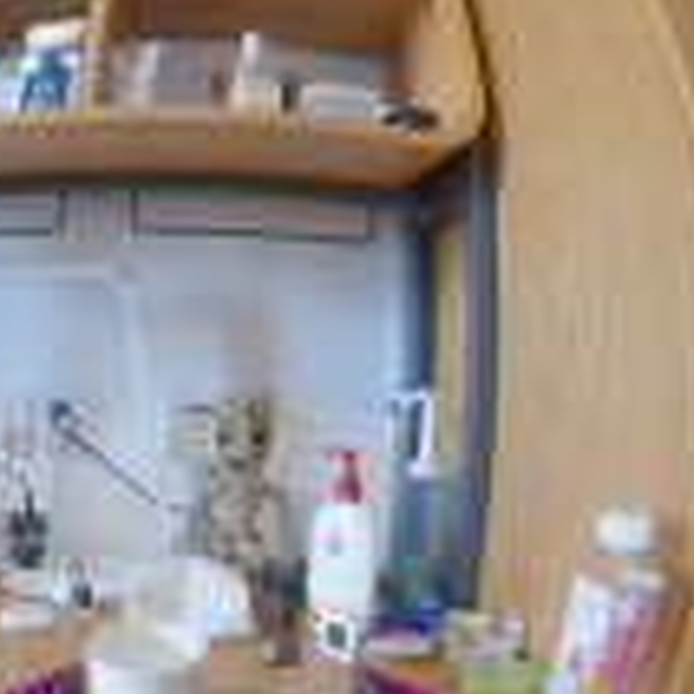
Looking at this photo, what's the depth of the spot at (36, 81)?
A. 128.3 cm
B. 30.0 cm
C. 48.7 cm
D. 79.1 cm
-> C. 48.7 cm
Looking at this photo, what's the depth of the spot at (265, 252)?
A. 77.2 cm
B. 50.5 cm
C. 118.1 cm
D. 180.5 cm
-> A. 77.2 cm
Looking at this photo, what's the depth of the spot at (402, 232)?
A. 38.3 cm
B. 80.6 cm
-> B. 80.6 cm
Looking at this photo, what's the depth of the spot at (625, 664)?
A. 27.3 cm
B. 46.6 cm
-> A. 27.3 cm
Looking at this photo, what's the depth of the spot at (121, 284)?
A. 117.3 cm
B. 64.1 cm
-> B. 64.1 cm
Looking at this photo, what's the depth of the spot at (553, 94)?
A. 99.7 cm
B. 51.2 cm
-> B. 51.2 cm
